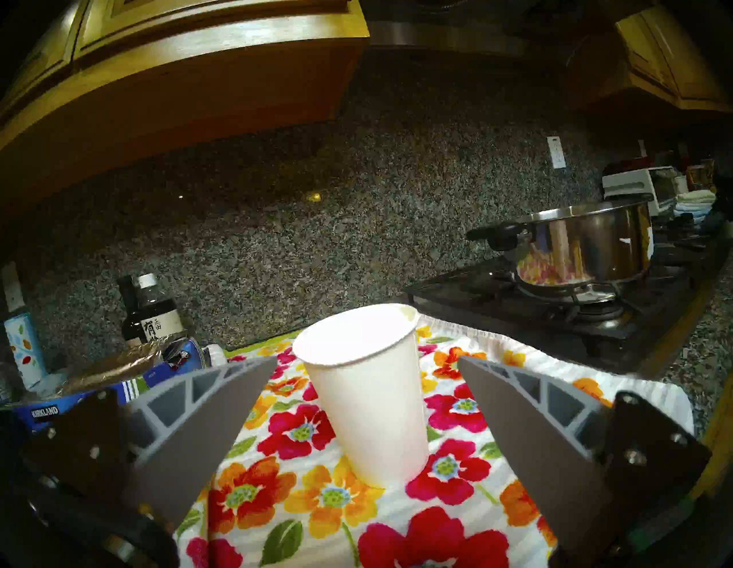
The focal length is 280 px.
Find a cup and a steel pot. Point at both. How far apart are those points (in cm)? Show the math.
Cup: pixel (368, 396), depth ≈ 14.9 cm
Steel pot: pixel (583, 246), depth ≈ 27.7 cm
Difference across the image ≈ 25.7 cm
Depth difference = 27.7 − 14.9 = 12.8 cm
Straight-line distance = √(difference across the image² + depth difference²) = √(25.7² + 12.8²) = 28.7 cm
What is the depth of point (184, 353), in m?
0.325
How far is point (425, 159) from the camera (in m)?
0.711
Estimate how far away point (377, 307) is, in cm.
21.7
